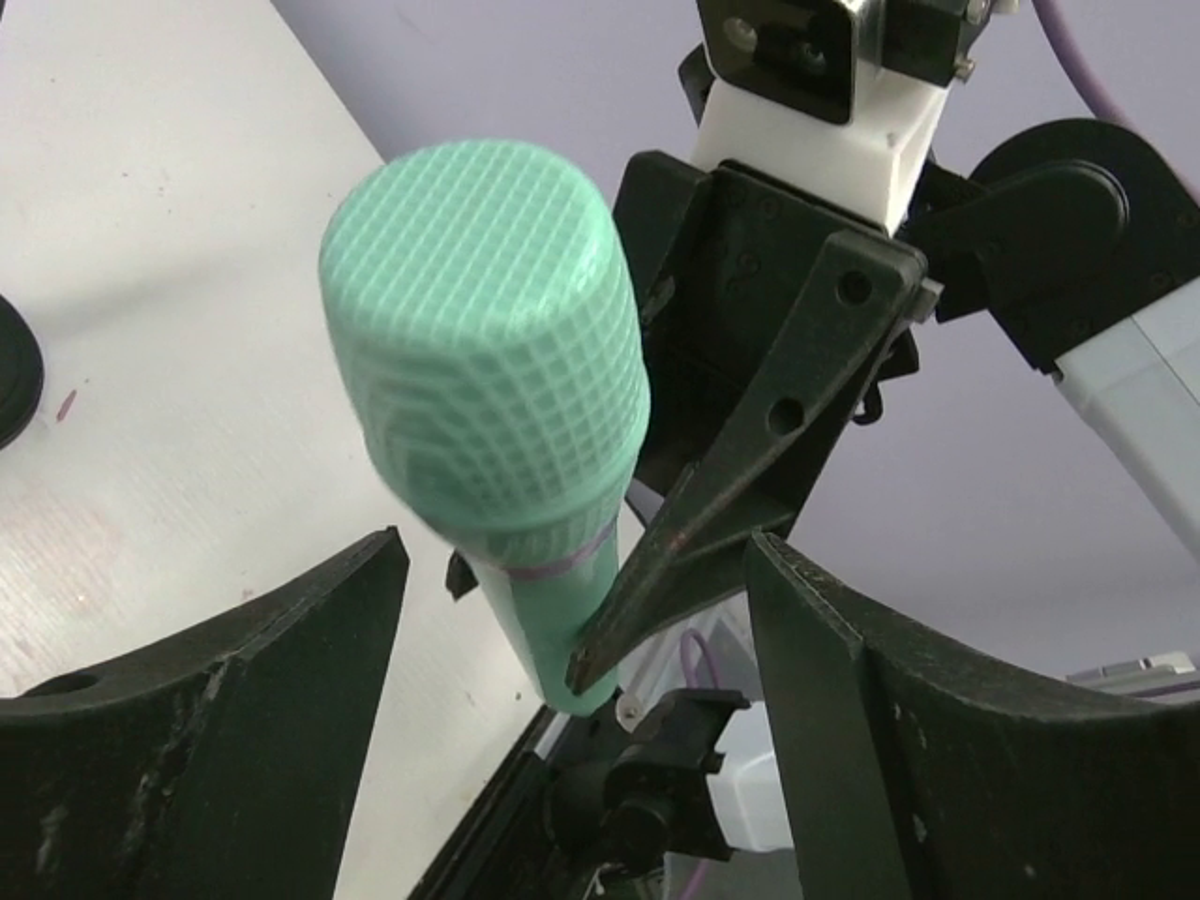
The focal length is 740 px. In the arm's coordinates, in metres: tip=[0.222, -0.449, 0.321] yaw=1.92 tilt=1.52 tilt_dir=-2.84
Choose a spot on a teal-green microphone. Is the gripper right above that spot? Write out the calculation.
Teal-green microphone: pixel (480, 314)
Where the gripper would land: (573, 551)
Error right in the picture: about -0.059 m
Error up in the picture: about -0.012 m (measured parallel to the ground, though from here the point appears above the landing spot)
Picture right, in the arm's axes = (cos(yaw), sin(yaw)) = (cos(1.92), sin(1.92)) = (-0.342, 0.940)
Picture up, in the arm's axes = (-sin(yaw), cos(yaw)) = (-0.940, -0.342)
Move = error right * picture right + error up * picture up = -0.059 * (-0.342, 0.940) + (-0.012) * (-0.940, -0.342) = (0.031, -0.051) m
Goal = tip + move = (0.222, -0.449) + (0.031, -0.051) = (0.253, -0.500) m
Length of the move = sqrt(0.031^2 + (-0.051)^2) = 0.060 m
Lined up (within 0.02 m)? 0.060 >= 0.02, so no
